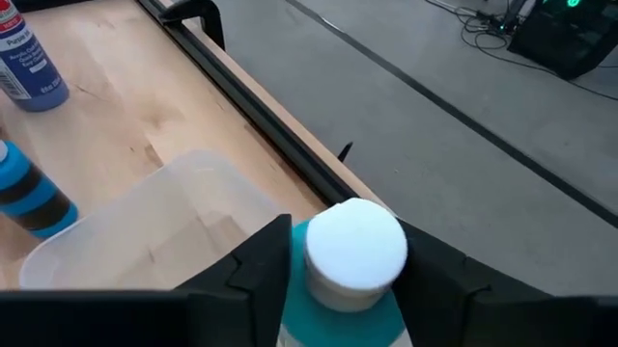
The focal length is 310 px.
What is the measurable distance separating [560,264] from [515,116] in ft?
3.02

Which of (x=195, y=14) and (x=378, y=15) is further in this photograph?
(x=378, y=15)

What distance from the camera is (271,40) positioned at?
2042 millimetres

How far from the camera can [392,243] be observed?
85mm

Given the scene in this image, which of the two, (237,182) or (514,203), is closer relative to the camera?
(237,182)

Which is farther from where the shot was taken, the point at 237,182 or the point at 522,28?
the point at 522,28

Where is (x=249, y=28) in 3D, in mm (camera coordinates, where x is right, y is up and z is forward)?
(-403, 992, 2113)

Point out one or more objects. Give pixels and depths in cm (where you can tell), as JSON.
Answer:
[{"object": "clear plastic tub", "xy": [145, 242]}, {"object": "white cap", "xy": [355, 246], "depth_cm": 8.5}]

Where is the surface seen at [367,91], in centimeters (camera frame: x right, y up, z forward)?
(33.6, 48.6, 181.4)

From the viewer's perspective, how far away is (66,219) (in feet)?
0.80

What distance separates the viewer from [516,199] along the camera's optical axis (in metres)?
1.40

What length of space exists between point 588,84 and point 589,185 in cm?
95.5

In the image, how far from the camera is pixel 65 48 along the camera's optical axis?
0.39m

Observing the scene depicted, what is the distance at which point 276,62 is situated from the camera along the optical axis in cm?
190.7

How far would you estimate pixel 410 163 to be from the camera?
1489 mm

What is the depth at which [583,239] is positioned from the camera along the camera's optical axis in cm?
128.9

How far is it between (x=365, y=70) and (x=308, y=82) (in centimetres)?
38.7

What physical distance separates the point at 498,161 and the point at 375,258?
1729 mm
